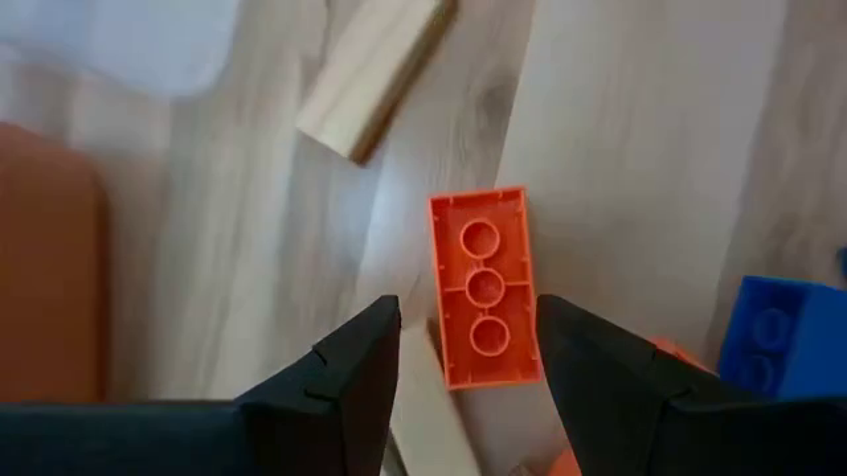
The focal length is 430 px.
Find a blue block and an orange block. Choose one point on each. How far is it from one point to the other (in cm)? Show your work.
Blue block: at (784, 352), depth ≈ 12.9 cm
Orange block: at (478, 218), depth ≈ 14.3 cm
Difference in the image plane ≈ 10.0 cm
Depth difference = 14.3 − 12.9 = 1.4 cm
Distance = √(difference in the image plane² + depth difference²) = √(10.0² + 1.4²) = 10.1 cm
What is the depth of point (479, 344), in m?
0.14
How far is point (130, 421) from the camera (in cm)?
3.5
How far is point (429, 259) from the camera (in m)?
0.17
